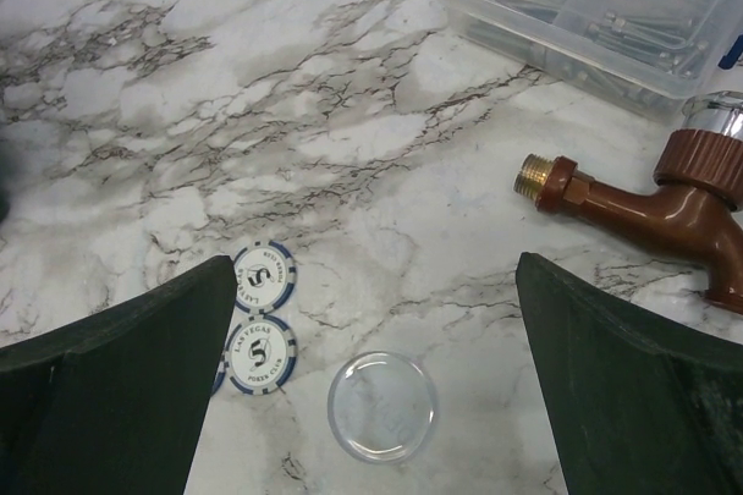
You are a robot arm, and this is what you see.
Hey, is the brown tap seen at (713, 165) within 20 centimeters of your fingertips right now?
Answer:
Yep
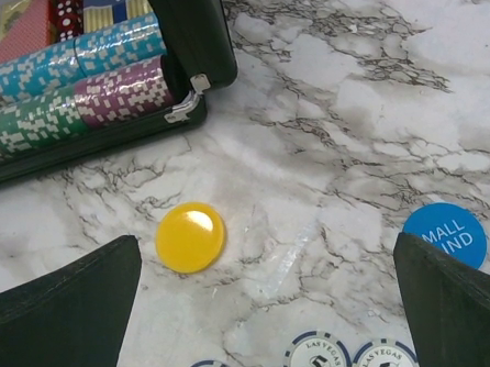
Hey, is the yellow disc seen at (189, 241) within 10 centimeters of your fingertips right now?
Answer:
Nope
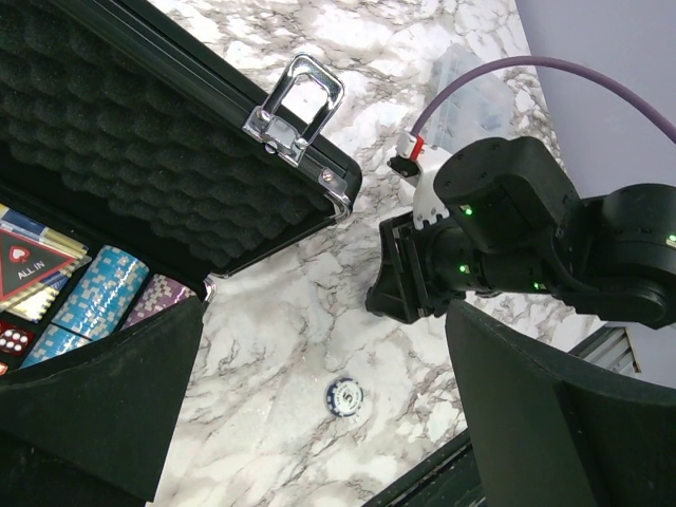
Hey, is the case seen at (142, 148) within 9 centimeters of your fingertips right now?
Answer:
Nope
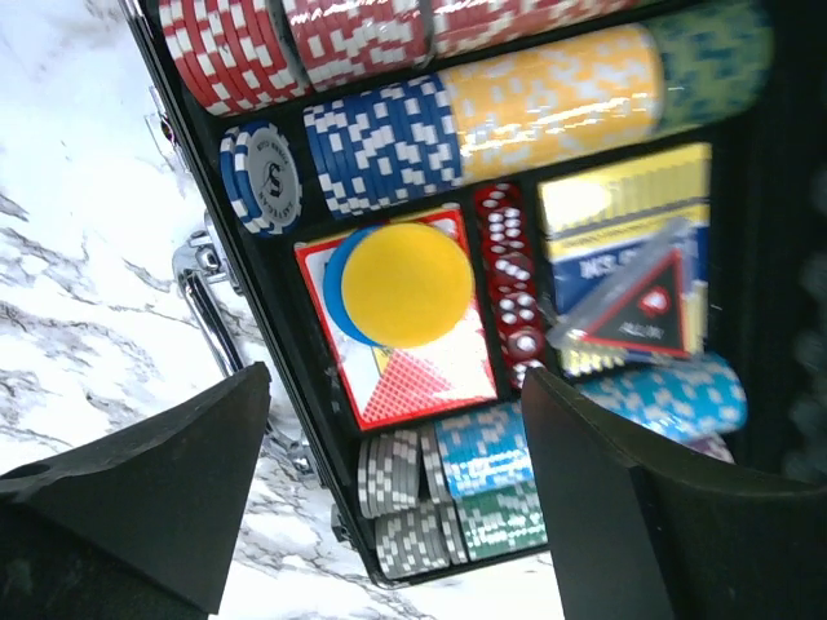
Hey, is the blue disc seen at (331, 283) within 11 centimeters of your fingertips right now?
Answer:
Yep
